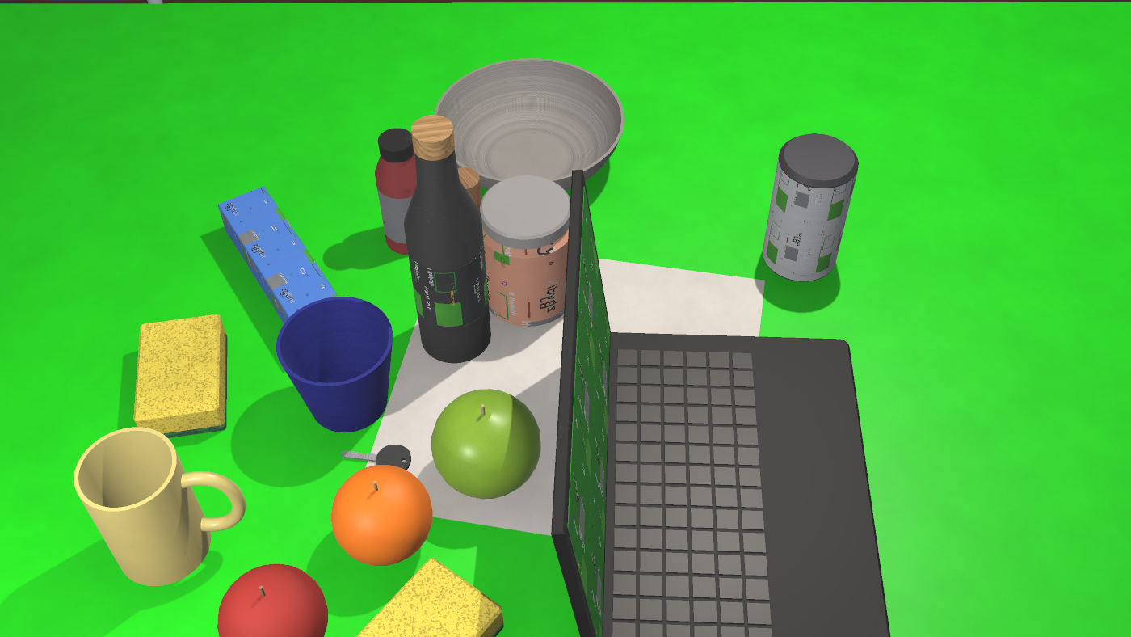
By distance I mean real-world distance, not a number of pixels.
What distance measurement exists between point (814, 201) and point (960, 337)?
0.582ft

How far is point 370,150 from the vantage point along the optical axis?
46.88 inches

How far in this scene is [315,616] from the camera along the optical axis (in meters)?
0.812

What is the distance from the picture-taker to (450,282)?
939 mm

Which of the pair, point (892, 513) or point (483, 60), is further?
point (483, 60)

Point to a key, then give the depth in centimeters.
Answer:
(384,456), 95.2 centimeters

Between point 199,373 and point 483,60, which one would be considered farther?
point 483,60

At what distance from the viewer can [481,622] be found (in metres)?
0.832

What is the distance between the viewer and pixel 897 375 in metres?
1.006

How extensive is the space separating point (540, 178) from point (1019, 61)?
0.593 metres

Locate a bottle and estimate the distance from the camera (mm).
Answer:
(446, 250), 912 mm

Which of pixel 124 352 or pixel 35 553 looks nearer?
pixel 35 553

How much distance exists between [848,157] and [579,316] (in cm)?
32.3

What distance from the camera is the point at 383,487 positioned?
857 mm

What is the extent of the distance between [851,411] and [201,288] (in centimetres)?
57.2

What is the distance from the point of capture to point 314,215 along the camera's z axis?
3.715ft

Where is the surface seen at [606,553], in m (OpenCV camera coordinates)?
(0.030, 0.172, 0.884)

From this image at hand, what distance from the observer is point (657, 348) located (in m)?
1.009

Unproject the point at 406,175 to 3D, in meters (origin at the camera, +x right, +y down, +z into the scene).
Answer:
(-0.136, -0.123, 1.032)
